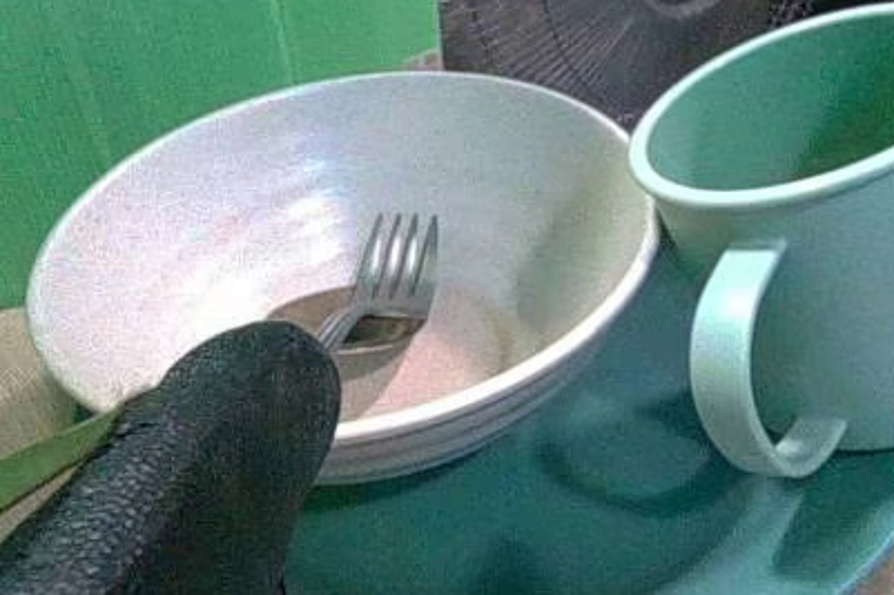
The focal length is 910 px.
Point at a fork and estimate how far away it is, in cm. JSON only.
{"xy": [393, 286], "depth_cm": 27.5}
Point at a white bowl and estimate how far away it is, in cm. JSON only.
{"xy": [246, 212], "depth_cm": 27.3}
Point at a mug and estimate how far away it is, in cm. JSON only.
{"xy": [883, 174], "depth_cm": 16.4}
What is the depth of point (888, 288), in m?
0.179
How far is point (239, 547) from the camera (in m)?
0.076
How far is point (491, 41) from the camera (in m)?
0.592
